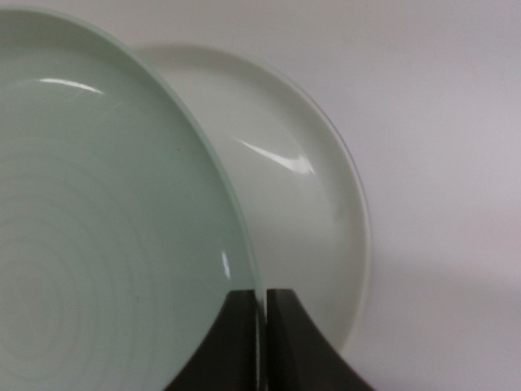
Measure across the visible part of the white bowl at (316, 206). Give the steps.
Physical size ≈ 13.4 cm
Edge pixels: (213, 49), (358, 313)
Size in the image = √((358 - 213)² + (313 - 49)²) = 301 px
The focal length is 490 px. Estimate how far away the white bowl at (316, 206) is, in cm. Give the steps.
Depth = focal length × physical size / size in the image = 490 × 13.4 / 301 = 21.8 cm
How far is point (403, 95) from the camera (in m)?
0.209
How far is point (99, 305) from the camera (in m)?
0.178
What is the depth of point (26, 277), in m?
0.181
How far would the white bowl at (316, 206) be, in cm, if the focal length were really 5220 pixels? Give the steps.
Depth = focal length × physical size / size in the image = 5220 × 13.4 / 301 = 232.4 cm
